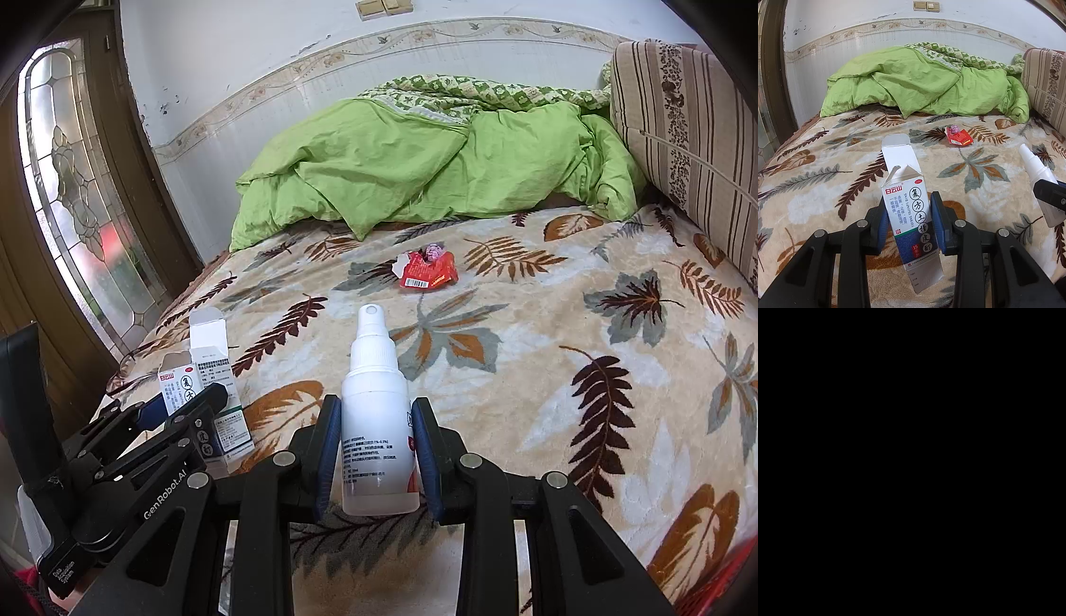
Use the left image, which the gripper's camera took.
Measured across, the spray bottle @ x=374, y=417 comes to 0.028 meters.
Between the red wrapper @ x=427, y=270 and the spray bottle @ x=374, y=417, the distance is 0.334 meters.
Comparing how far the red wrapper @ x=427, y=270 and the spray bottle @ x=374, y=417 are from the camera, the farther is the red wrapper.
